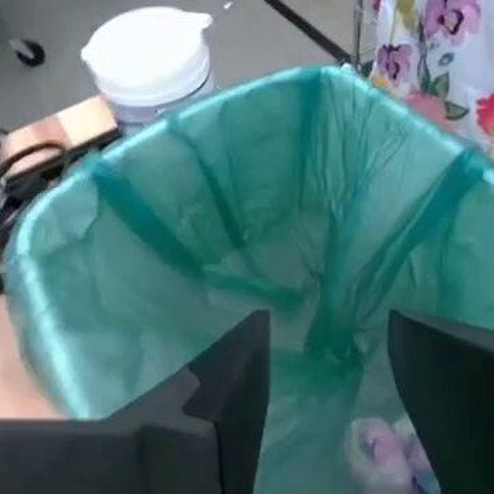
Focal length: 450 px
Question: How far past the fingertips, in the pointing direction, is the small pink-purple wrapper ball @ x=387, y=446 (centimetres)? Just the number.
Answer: 11.3

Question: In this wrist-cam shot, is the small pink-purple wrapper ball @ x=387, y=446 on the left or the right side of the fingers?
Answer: right

